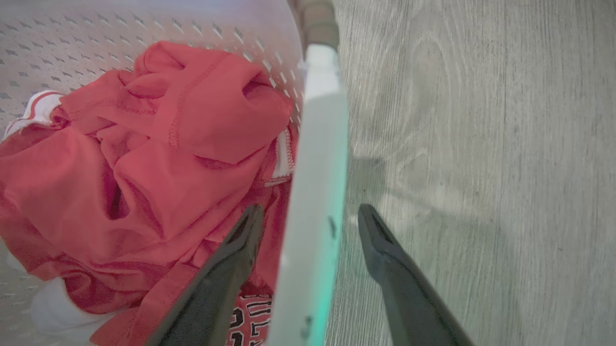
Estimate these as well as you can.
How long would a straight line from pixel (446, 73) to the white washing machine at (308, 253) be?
No white washing machine in view, so I can't say.
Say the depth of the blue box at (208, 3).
The camera can't see the blue box from here.
